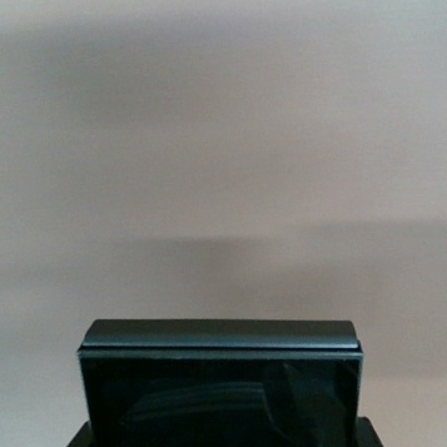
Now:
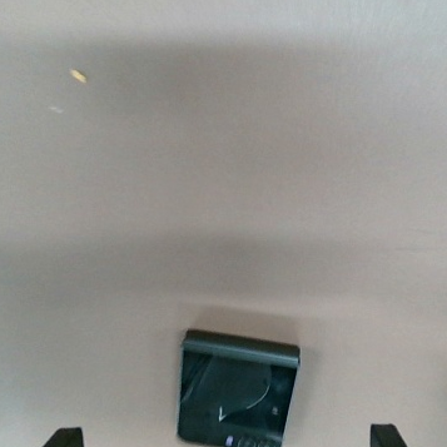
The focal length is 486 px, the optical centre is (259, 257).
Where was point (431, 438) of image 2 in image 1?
out of view
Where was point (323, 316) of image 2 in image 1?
out of view
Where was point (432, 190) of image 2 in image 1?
out of view
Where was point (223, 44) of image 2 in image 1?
out of view
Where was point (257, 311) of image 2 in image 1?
out of view
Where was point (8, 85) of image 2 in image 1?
out of view
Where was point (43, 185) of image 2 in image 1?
out of view
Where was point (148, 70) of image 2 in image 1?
out of view
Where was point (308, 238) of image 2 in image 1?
out of view
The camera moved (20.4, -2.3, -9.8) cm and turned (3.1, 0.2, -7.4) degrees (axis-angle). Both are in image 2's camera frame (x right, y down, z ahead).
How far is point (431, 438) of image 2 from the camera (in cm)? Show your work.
In image 1: out of view, so can't triangulate
Depth ≈ 32.5 cm
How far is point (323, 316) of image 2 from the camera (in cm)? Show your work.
In image 1: out of view, so can't triangulate
Depth ≈ 29.3 cm
